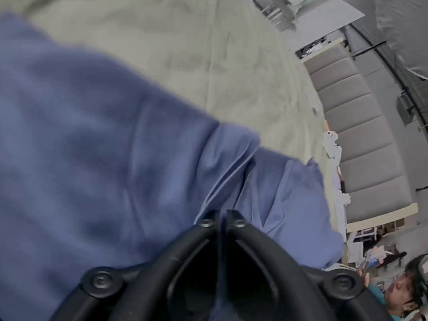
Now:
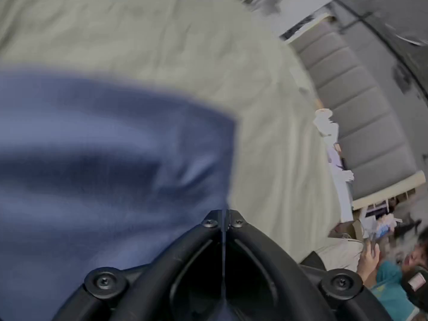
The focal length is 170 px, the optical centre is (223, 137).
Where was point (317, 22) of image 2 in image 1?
[332, 44]
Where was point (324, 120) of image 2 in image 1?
[330, 142]
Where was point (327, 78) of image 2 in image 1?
[336, 103]
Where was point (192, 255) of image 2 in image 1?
on the gripper
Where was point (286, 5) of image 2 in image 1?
[302, 23]
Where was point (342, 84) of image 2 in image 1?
[350, 110]
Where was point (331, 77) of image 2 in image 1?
[340, 102]
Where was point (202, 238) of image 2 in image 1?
on the gripper
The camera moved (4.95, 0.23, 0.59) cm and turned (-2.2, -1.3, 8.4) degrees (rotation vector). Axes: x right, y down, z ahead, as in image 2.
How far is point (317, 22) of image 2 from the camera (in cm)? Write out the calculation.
Same point in image 1: (332, 44)
Lens distortion: too large to triangulate
Depth ≈ 88.8 cm
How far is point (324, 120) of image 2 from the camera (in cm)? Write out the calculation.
Same point in image 1: (330, 142)
Lens distortion: too large to triangulate
Depth ≈ 64.0 cm
